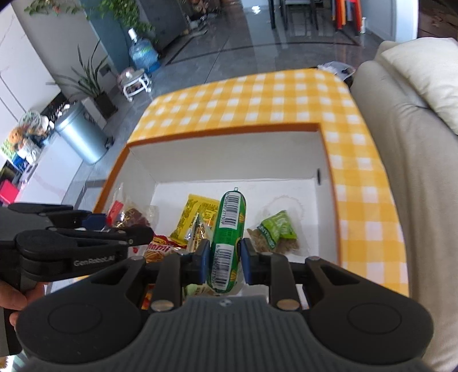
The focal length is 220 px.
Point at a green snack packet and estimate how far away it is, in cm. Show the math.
Pixel: (228, 231)
Opposite edges: (213, 238), (238, 242)
Apparent span = √((238 − 213)² + (242 − 238)²) = 25 px
Actual span ≈ 1.6 cm
Depth = focal length × actual span ÷ apparent span = 220 × 1.6 ÷ 25 = 14.1 cm
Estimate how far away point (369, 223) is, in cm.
26.2
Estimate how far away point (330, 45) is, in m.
1.53
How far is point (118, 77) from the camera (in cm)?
163.8
